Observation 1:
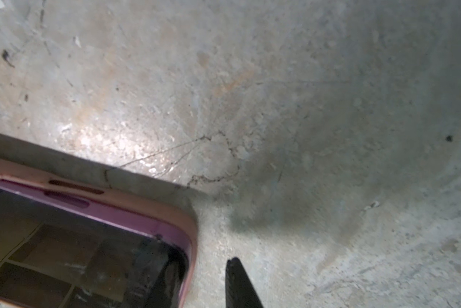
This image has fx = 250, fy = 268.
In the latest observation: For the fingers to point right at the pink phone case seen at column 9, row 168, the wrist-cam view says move up.
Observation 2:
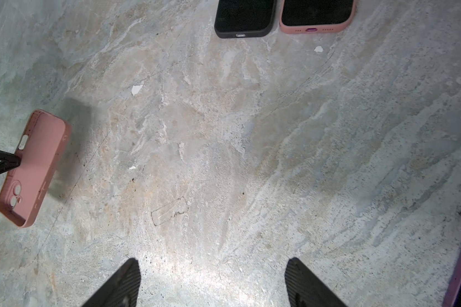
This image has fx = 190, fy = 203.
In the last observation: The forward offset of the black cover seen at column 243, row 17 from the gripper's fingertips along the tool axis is 22.3 cm.
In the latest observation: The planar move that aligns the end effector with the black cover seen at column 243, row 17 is 4.4 cm right and 13.5 cm up.
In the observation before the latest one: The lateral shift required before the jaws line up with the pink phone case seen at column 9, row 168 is 7.4 cm left.
